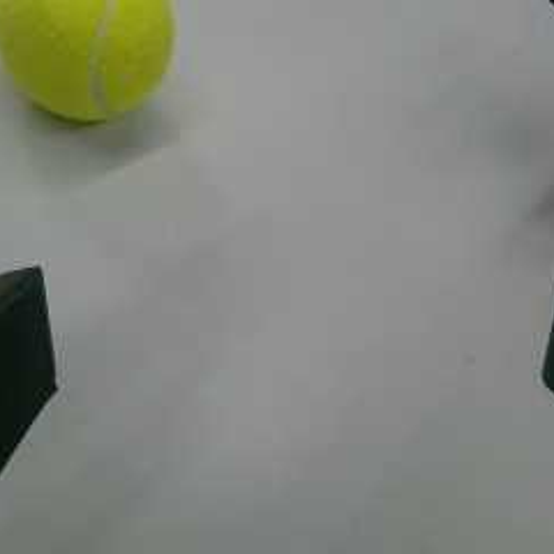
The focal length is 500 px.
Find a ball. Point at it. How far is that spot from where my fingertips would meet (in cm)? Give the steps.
Where the fingertips would meet: at (290, 305), depth ≈ 11.2 cm
Ball: at (81, 54), depth ≈ 16.7 cm
Forward = object depth - fingertip depth = 16.7 - 11.2 = 5.5 cm
Right of the fingertips ≈ -6.5 cm
Down from the fingertips ≈ -8.1 cm
Straight-line distance = sqrt(forward^2 + right^2 + down^2) = sqrt(5.5^2 + (-6.5)^2 + (-8.1)^2) = 11.8 cm
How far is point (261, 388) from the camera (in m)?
0.181
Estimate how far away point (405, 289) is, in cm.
22.4
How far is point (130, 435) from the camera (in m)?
0.160
